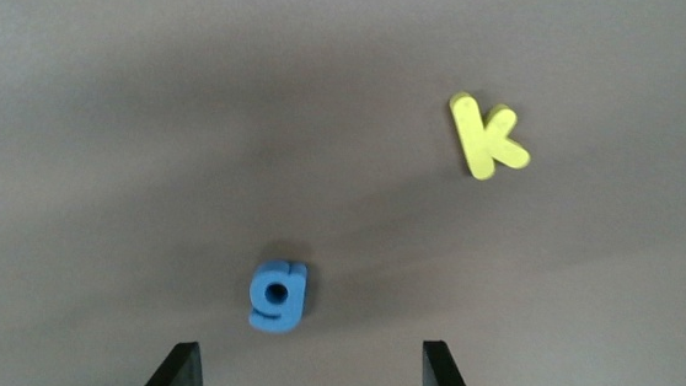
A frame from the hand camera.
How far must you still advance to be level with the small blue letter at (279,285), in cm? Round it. about 5 cm
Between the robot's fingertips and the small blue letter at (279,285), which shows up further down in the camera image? the robot's fingertips
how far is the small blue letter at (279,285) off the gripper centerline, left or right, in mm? 17 mm to the left
